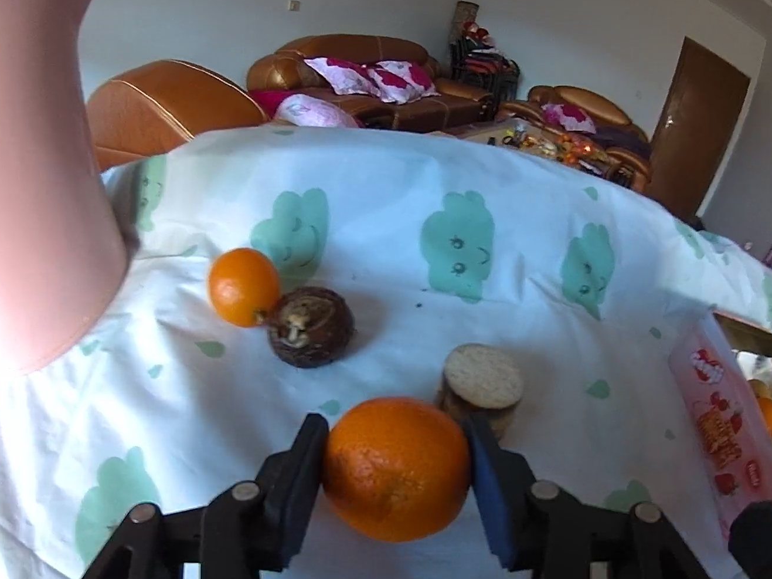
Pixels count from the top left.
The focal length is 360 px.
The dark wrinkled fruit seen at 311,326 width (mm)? 38
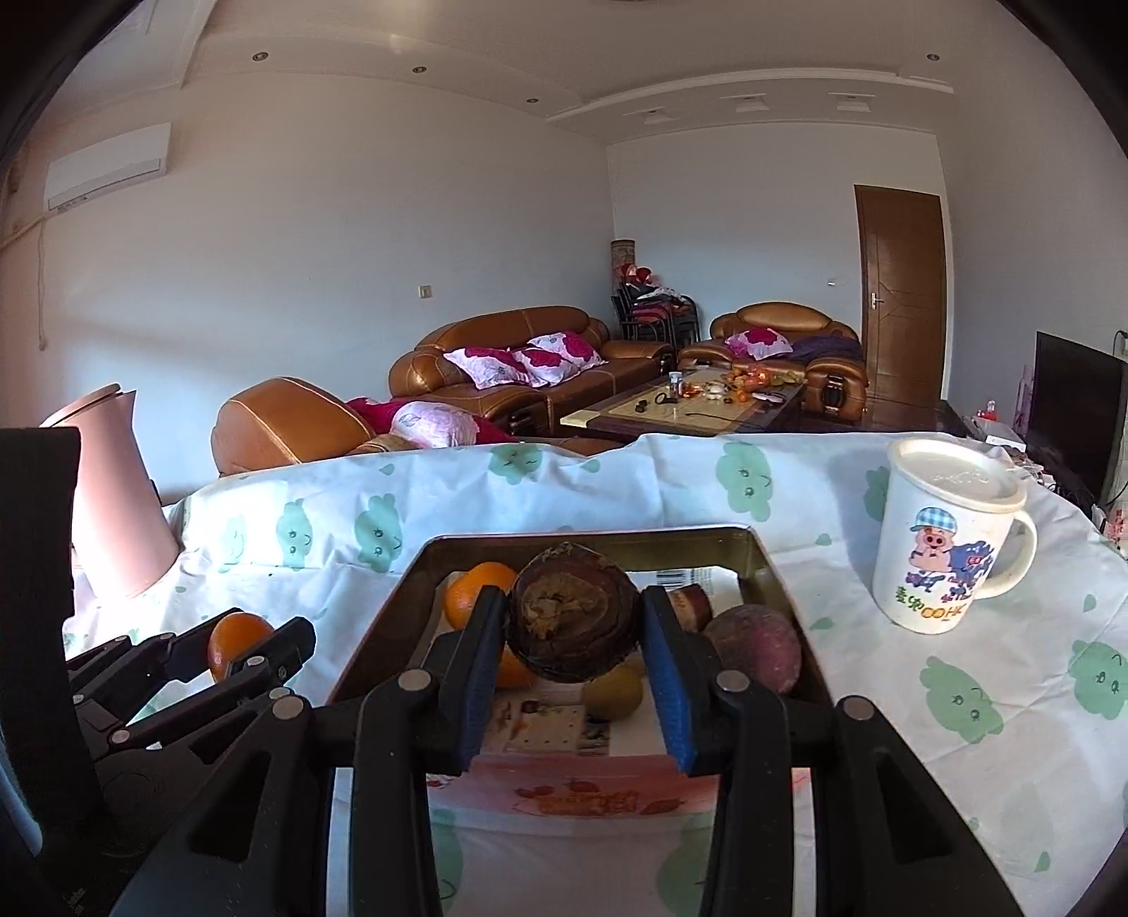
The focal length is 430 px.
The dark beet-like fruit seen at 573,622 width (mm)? 35
